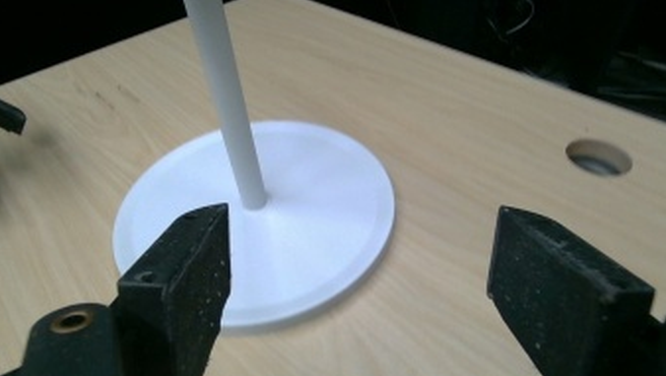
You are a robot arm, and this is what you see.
> Can you tell how far the spot at pixel [359, 341] is from the camera?
(A) 6.1in (B) 15.9in (C) 9.8in
(C) 9.8in
> Which of the spot at pixel [605, 178] and the spot at pixel [294, 323] is at the greater distance from the camera?
(A) the spot at pixel [294, 323] (B) the spot at pixel [605, 178]
(B) the spot at pixel [605, 178]
> If I drew a straight line from the spot at pixel [387, 249] to the spot at pixel [422, 302], how long would it be?
(A) 3.3in (B) 0.5in (C) 1.8in (D) 1.0in
(C) 1.8in
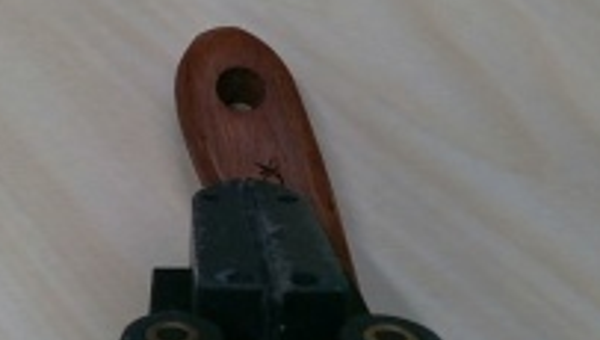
> Can you tell how far the spot at pixel [84, 69] is from the camera?
(A) 5.4in (B) 11.2in
(A) 5.4in
> If I drew a straight line from the spot at pixel [90, 75] to the spot at pixel [4, 205], how long would it be?
(A) 5.6in (B) 3.5in (C) 1.4in (D) 2.2in
(C) 1.4in
